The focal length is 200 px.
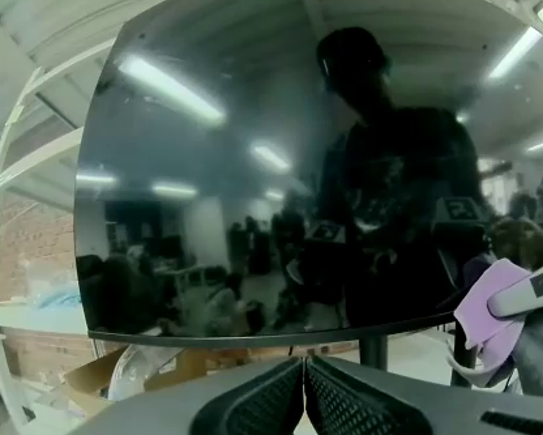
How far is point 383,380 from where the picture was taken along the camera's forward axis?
0.171ft

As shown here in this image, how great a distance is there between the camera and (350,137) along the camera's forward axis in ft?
0.674

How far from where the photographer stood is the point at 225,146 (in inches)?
9.17

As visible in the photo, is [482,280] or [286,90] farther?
[286,90]

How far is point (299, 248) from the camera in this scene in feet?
0.656

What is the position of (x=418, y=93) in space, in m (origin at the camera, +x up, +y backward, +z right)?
(0.168, -0.196, 0.174)

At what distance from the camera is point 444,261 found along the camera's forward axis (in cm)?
16.4

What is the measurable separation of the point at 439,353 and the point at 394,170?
1.032m

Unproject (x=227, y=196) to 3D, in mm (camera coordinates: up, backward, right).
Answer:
(24, -223, -48)

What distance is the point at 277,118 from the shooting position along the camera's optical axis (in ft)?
0.739

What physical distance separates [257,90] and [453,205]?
268 mm

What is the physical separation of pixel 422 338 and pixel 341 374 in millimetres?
1228

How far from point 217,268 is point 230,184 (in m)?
0.094

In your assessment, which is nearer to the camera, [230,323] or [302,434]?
[230,323]

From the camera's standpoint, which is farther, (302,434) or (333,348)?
(333,348)

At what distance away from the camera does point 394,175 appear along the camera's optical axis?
0.623 ft

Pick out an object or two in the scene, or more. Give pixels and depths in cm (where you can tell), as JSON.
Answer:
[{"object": "cloth", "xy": [486, 310]}, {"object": "TV", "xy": [277, 150], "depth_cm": 21.9}, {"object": "short post", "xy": [375, 352], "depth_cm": 25.4}]

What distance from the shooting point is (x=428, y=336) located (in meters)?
0.775
